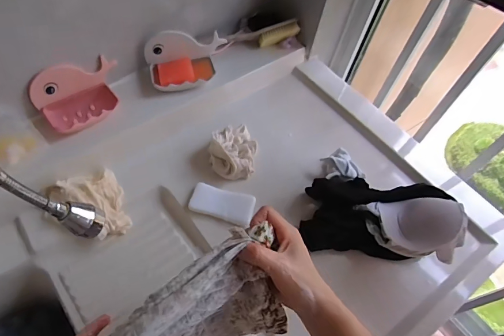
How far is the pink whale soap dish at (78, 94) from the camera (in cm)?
61.4
